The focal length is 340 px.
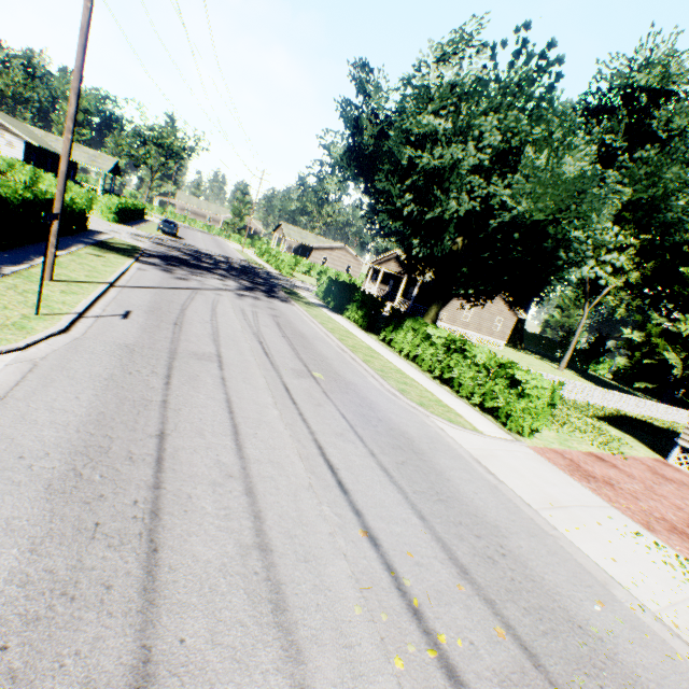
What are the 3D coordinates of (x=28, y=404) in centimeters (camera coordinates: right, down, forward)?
(-460, 87, 502)

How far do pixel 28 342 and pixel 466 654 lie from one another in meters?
8.45

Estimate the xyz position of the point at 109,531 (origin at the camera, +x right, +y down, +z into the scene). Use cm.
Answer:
(-246, 195, 360)

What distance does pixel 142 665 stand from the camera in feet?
8.77

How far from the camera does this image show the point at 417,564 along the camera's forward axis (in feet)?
15.1

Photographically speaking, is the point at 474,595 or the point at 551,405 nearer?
the point at 474,595

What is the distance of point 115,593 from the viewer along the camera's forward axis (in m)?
3.08

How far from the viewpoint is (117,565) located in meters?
3.31

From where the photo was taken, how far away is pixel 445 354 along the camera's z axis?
15.2 meters

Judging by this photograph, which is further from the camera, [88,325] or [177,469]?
[88,325]

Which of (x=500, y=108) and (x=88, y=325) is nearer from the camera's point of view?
(x=88, y=325)

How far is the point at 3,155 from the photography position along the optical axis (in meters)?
35.1

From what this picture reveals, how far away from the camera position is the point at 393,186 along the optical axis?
14367 millimetres

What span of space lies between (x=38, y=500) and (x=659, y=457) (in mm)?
21402

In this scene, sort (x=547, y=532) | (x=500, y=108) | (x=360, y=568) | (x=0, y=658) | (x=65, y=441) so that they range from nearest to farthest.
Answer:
(x=0, y=658) → (x=360, y=568) → (x=65, y=441) → (x=547, y=532) → (x=500, y=108)

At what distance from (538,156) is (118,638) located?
778 inches

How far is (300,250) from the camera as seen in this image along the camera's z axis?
219 ft

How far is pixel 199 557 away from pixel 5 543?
5.59 feet

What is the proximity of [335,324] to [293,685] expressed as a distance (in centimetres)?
1698

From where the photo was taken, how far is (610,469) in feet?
37.3

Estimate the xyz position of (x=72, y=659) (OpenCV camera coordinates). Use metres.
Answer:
(-2.03, 2.35, 2.57)

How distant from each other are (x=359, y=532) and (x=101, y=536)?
10.00ft

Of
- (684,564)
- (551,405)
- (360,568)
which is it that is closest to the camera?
(360,568)
